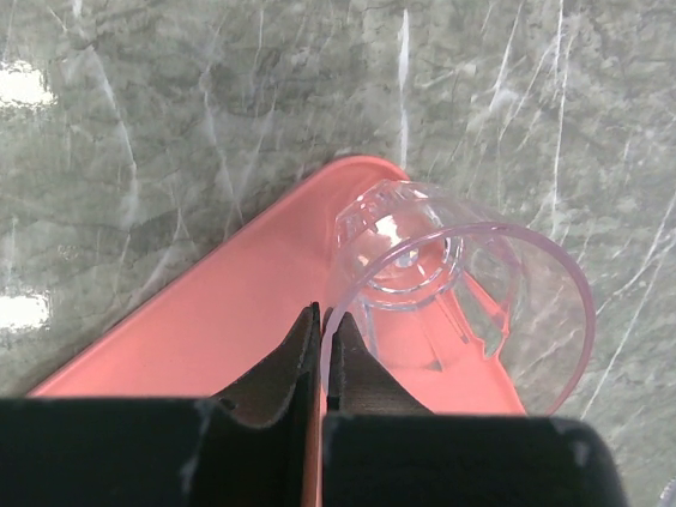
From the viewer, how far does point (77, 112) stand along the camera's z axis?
0.556 ft

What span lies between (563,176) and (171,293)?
0.234 m

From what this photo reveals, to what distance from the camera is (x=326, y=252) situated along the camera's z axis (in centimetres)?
21.8

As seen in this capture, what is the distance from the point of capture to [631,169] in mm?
309

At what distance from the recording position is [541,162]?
272 millimetres

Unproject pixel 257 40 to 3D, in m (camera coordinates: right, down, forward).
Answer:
(-0.032, -0.085, 0.188)

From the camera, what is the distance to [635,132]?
30.0 centimetres

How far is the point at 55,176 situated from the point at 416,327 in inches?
7.24

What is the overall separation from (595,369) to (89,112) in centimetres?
37.5

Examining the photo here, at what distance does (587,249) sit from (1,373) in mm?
331

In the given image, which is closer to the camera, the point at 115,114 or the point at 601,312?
the point at 115,114

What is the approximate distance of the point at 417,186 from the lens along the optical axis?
23.5cm

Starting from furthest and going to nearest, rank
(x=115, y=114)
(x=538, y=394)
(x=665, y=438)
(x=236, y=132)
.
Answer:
(x=665, y=438) > (x=538, y=394) > (x=236, y=132) > (x=115, y=114)

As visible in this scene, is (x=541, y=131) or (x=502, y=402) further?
(x=502, y=402)

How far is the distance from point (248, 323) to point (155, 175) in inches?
3.01

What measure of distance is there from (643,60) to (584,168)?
7.4 centimetres

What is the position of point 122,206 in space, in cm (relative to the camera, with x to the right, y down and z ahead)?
(-8.4, -1.8, 18.4)

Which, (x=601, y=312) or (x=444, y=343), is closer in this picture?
(x=444, y=343)

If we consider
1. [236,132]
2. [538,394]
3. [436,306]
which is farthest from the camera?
[538,394]

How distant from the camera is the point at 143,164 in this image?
0.183 m

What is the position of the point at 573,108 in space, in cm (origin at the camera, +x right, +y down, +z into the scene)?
(13.8, -8.5, 27.1)

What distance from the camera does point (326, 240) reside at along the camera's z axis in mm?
216

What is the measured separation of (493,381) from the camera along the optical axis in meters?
0.304
